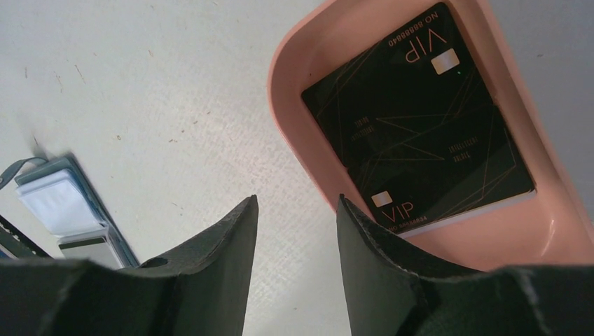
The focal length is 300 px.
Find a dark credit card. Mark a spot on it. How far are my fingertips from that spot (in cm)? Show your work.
Where the fingertips would meet: pixel (296, 202), depth ≈ 14.9 cm
Dark credit card: pixel (405, 111), depth ≈ 16.5 cm
Forward = object depth − fingertip depth = 16.5 − 14.9 = 1.6 cm
Right of the fingertips ≈ 5.9 cm
Down from the fingertips ≈ -4.8 cm
Straight-line distance = √(forward² + right² + down²) = √(1.6² + 5.9² + (-4.8)²) = 7.8 cm
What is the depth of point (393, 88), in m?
0.16
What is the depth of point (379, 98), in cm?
16.6
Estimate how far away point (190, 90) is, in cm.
21.6
